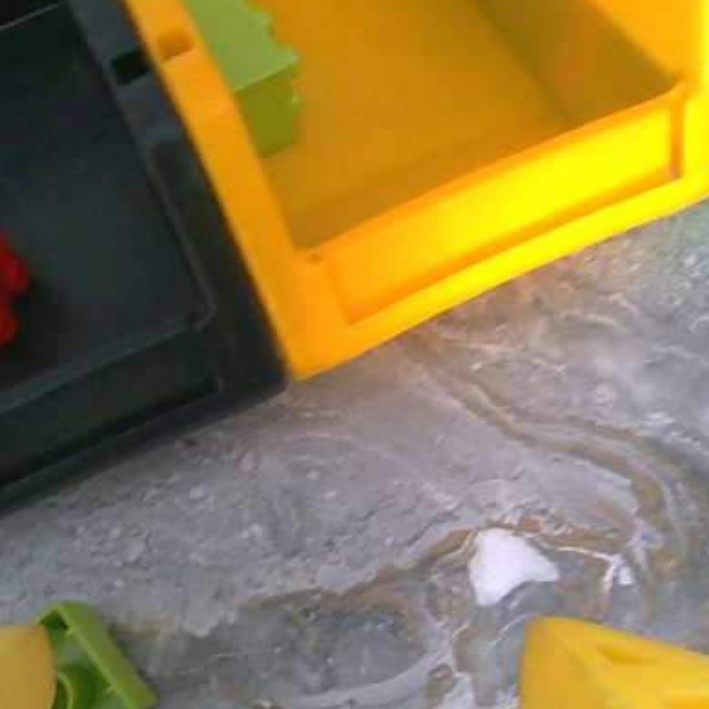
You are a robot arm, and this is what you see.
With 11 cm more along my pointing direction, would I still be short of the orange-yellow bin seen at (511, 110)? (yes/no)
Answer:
Yes
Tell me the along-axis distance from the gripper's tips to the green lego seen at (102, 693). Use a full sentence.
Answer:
The remaining forward travel before the fingers are even with the green lego seen at (102, 693) is 5.0 cm.
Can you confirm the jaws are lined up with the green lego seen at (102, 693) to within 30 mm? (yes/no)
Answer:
No
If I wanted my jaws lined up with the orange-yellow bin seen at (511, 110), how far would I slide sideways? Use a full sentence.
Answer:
The lateral move that lines the hand up with the orange-yellow bin seen at (511, 110) is 7.0 cm to the right.
